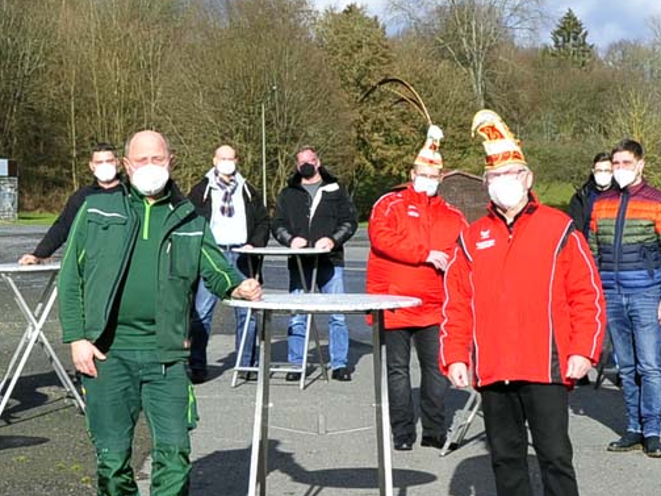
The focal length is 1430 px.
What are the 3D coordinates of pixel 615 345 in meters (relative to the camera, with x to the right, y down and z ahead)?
(1.97, 0.67, 9.74)

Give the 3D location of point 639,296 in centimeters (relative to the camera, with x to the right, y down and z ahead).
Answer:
(211, 33, 961)

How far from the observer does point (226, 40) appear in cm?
6231

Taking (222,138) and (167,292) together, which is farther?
(222,138)

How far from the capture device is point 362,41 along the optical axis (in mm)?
74278

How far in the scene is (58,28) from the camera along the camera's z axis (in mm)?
71622

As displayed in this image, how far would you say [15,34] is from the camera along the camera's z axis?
7165cm

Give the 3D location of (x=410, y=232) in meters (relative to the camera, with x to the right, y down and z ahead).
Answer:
(0.55, -0.11, 9.74)

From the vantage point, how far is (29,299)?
884 inches

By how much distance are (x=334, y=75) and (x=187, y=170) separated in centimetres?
1026

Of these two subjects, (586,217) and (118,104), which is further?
(118,104)

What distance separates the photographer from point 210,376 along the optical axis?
13419 millimetres

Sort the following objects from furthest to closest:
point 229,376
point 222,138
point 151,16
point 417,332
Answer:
point 151,16 > point 222,138 > point 229,376 > point 417,332

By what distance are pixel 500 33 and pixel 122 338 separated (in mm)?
71178

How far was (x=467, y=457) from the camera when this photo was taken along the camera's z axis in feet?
30.9

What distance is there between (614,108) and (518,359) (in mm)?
68855

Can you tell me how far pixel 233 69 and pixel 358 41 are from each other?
52.4 feet

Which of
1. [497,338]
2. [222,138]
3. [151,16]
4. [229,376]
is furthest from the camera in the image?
[151,16]

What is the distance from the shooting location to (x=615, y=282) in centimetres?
971

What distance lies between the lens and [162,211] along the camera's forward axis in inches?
260

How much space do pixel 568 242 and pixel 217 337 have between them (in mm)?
10568

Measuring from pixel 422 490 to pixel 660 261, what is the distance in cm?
255

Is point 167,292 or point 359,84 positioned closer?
point 167,292
